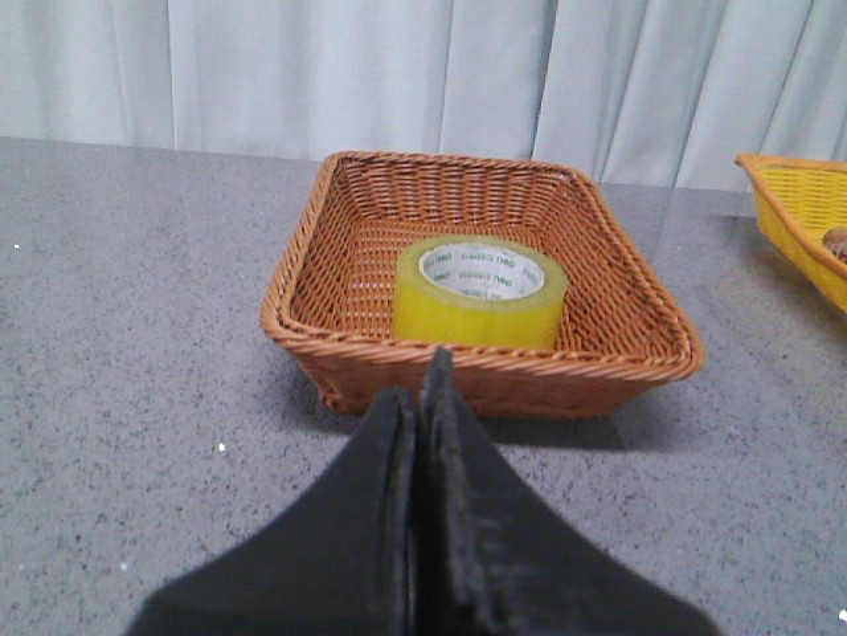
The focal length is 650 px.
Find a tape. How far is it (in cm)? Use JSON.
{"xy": [463, 277], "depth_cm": 46.0}
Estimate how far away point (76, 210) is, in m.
0.599
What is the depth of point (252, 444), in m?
0.350
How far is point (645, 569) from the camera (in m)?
0.301
